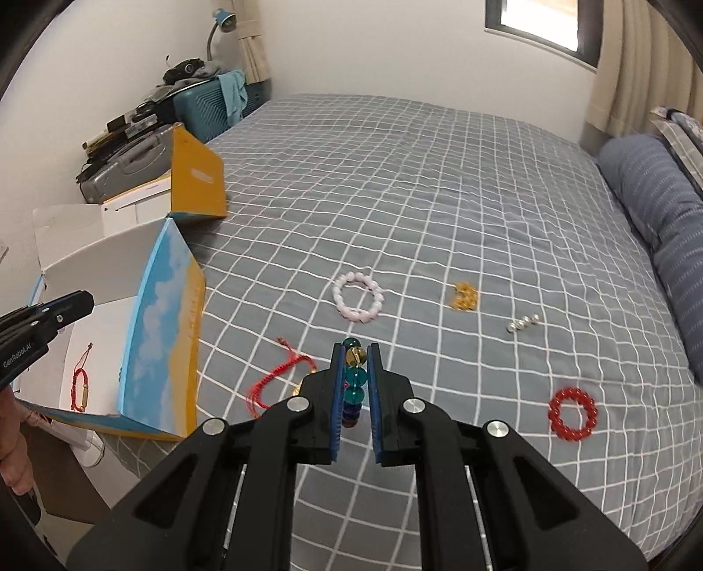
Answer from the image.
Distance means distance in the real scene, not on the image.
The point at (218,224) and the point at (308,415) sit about 474 mm from each other.
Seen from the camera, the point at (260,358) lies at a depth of 277 mm.
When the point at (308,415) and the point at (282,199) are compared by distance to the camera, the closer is the point at (308,415).
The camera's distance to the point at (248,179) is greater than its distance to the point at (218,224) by 133 mm.
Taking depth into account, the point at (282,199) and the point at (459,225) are 342 mm apart.
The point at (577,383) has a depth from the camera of 236 mm.
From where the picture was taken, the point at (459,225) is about 446 mm away.
